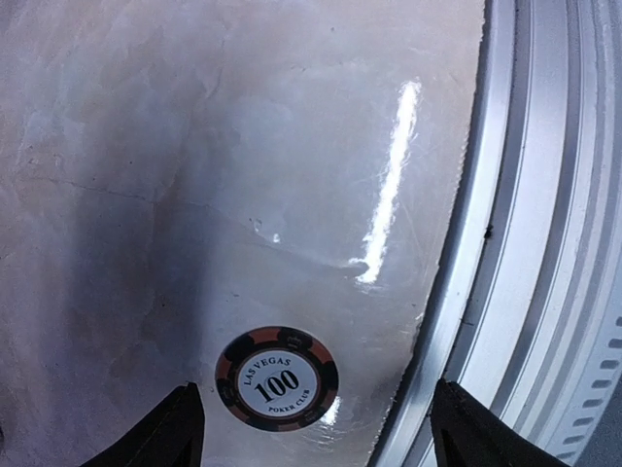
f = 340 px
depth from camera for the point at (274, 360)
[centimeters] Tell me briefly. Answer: 10.6 centimeters from the camera.
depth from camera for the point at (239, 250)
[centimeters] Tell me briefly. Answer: 10.2 centimeters from the camera.
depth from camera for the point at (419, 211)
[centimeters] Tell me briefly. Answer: 10.5 centimeters from the camera.
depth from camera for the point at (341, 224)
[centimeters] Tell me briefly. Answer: 10.3 centimeters from the camera.
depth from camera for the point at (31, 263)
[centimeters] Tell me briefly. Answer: 9.6 centimeters from the camera.
